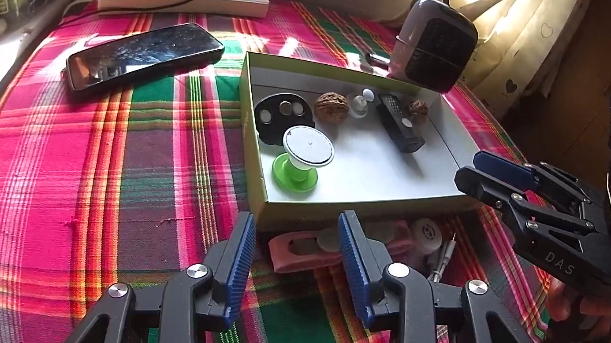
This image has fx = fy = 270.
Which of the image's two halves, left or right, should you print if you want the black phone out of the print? Right.
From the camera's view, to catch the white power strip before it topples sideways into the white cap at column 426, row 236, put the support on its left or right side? Right.
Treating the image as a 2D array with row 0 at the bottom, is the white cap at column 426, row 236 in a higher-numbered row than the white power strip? No.
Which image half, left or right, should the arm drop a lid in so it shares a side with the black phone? Left.
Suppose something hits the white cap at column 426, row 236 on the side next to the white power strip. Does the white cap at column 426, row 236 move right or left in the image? Right.
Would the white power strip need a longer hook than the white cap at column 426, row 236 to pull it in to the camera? Yes.
